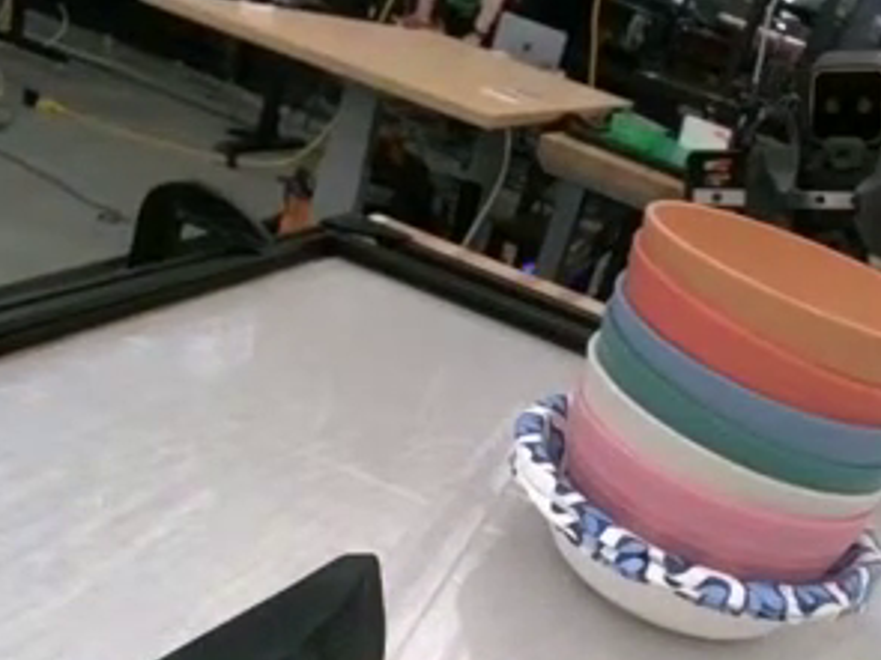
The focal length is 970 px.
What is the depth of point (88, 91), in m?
4.739
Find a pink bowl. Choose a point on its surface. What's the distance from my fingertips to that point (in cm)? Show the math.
Where the fingertips would meet: pixel (638, 603), depth ≈ 11.0 cm
Pink bowl: pixel (763, 545), depth ≈ 41.0 cm
Forward = object depth - fingertip depth = 41.0 - 11.0 = 30.0 cm
Right of the fingertips ≈ 8.1 cm
Down from the fingertips ≈ 2.8 cm
Straight-line distance = sqrt(forward^2 + right^2 + down^2) = sqrt(30.0^2 + 8.1^2 + 2.8^2) = 31.2 cm
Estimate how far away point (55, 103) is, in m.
4.560
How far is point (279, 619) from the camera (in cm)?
8.7
